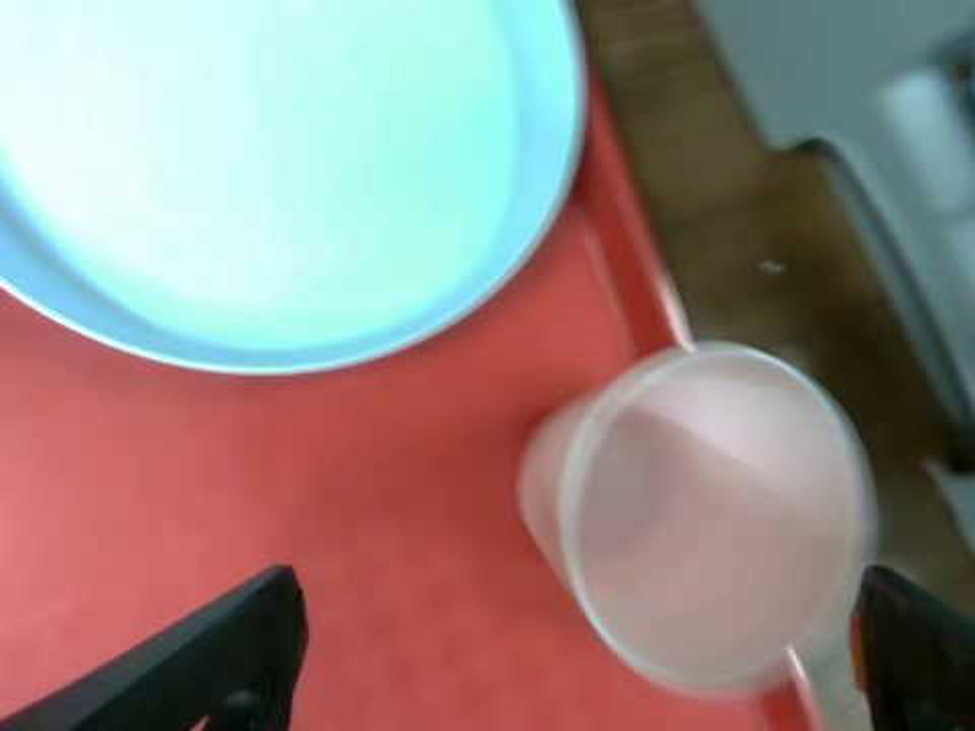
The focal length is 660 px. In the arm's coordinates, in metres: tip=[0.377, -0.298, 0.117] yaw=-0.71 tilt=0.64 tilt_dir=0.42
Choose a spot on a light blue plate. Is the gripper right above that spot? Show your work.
Light blue plate: pixel (252, 181)
Where the gripper would land: (466, 511)
Gap right in the image ≈ -0.068 m
Gap up in the image ≈ 0.099 m
Image right, in the arm's axes = (cos(yaw), sin(yaw)) = (cos(-0.71), sin(-0.71)) = (0.758, -0.652)
Image up, in the arm's axes = (-sin(yaw), cos(yaw)) = (0.652, 0.758)
Move = gap right × image right + gap up × image up = -0.068 × (0.758, -0.652) + 0.099 × (0.652, 0.758) = (0.013, 0.119) m
Goal = tip + move = (0.377, -0.298) + (0.013, 0.119) = (0.390, -0.179) m
Distance to move = √(0.013² + 0.119²) = 0.120 m
Lined up (within 0.02 m)? 0.120 ≥ 0.02, so no
